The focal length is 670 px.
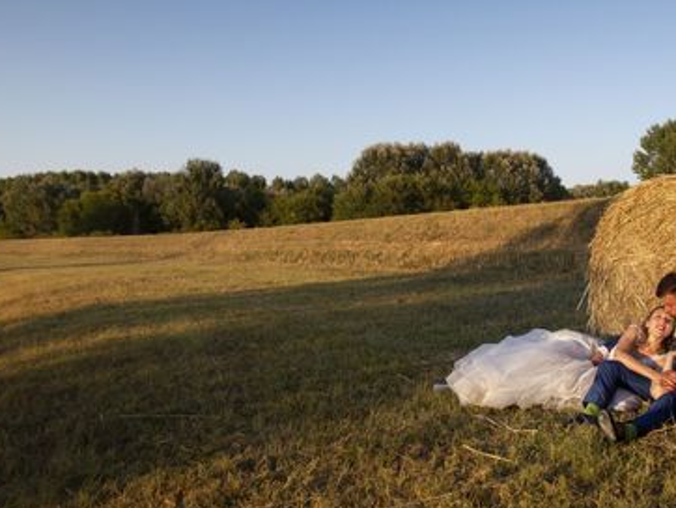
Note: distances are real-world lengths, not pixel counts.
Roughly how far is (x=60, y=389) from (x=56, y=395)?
15 cm

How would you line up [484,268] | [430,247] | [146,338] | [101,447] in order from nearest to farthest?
[101,447] < [146,338] < [484,268] < [430,247]

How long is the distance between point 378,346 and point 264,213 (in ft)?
183

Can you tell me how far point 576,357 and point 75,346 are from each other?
6.83 m

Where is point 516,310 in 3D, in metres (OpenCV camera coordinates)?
(3.05, 0.97, 11.10)

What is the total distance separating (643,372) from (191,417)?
4116 millimetres

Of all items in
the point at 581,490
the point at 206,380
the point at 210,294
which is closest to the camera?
the point at 581,490

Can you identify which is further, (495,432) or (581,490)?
(495,432)

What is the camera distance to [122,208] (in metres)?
64.4

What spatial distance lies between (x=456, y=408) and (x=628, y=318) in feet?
10.1

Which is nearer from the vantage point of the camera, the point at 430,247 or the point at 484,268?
the point at 484,268

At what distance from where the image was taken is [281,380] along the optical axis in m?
7.34

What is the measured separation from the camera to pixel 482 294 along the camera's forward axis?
13.6 metres

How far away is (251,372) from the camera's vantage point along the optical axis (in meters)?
7.76

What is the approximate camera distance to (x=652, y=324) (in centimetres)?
618

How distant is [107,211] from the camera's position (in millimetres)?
63665

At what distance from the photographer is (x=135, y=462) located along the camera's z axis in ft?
17.8

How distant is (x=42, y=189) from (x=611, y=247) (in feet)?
229

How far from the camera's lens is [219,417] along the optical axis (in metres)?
6.28

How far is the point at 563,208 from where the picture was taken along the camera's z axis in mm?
26254

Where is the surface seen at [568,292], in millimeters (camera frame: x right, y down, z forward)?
(4670, 784, 13018)

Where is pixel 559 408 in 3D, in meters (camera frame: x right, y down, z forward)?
(2.03, 1.41, 5.95)

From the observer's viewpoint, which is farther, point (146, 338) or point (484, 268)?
point (484, 268)
